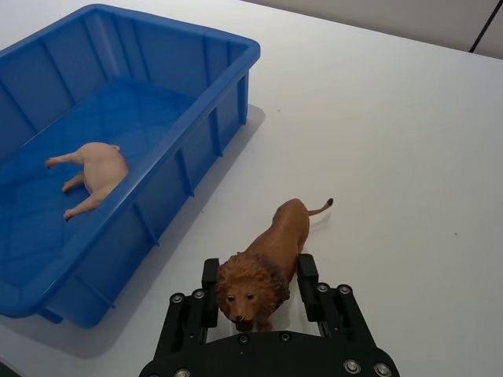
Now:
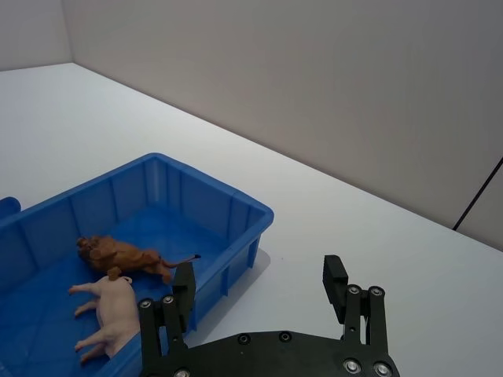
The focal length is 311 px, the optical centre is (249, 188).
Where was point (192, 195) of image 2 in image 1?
[156, 51]
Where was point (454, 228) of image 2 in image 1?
[471, 50]
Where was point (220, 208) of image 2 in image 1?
[193, 59]
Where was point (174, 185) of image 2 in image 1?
[131, 45]
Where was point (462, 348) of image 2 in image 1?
[491, 163]
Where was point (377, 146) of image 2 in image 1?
out of view
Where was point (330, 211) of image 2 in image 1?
[325, 55]
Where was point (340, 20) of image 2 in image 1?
out of view
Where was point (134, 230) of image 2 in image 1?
[97, 109]
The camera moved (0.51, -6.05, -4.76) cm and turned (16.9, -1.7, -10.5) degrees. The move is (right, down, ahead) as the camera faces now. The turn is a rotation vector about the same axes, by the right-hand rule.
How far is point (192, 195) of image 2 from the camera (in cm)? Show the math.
Same point in image 1: (156, 51)
Lens distortion: small
Without the rotation = (156, 51) rotated by (-16.9, 1.7, 10.5) degrees = (189, 139)
Parallax in y = 139 - 195 = -56 px
Pixels from centre = 139 - 188 = -49 px
Depth = (focal length · move down - pixels from centre · move ahead) / parallax = (311 · (-6.05) - (-49) · (-4.76)) / (-56) = (-1881.55 - 233.24) / (-56) = -2114.79 / (-56) = 37.8 cm
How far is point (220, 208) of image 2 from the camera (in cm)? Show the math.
Same point in image 1: (193, 59)
Lens distortion: small
Without the rotation = (193, 59) rotated by (-16.9, 1.7, 10.5) degrees = (221, 151)
Parallax in y = 151 - 208 = -57 px
Pixels from centre = 151 - 188 = -37 px
Depth = (focal length · move down - pixels from centre · move ahead) / parallax = (311 · (-6.05) - (-37) · (-4.76)) / (-57) = (-1881.55 - 176.12) / (-57) = -2057.67 / (-57) = 36.1 cm
